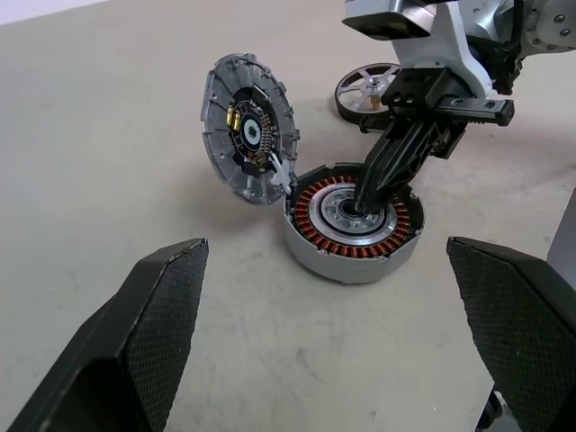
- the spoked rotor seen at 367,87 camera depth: 30.3 cm
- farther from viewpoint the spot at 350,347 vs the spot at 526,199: The spot at 526,199
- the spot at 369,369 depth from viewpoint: 16.2 cm
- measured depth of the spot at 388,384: 15.7 cm
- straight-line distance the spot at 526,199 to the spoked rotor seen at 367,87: 15.2 cm
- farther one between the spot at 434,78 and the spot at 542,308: The spot at 434,78
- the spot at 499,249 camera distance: 8.3 cm
